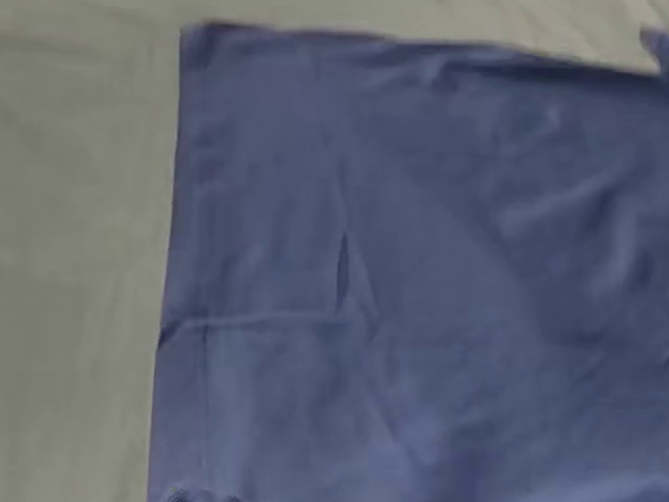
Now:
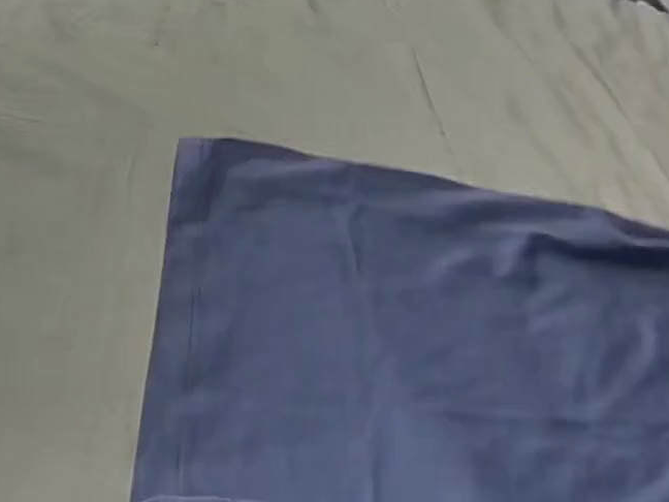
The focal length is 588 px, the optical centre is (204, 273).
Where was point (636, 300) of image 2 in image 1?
[545, 100]
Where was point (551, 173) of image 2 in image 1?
[471, 32]
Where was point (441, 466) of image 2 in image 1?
[391, 179]
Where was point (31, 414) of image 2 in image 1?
[100, 171]
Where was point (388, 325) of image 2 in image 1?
[343, 111]
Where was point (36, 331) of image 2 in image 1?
[97, 132]
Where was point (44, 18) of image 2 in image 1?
out of view
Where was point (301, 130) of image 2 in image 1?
[271, 19]
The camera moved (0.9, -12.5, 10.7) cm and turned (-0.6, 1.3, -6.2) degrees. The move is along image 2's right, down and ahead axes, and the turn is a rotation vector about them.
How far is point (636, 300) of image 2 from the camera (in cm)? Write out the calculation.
Same point in image 1: (545, 100)
Lens distortion: too large to triangulate
Estimated depth ~ 29.2 cm
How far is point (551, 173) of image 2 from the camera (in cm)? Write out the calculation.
Same point in image 1: (471, 32)
Lens distortion: too large to triangulate
Estimated depth ~ 36.7 cm
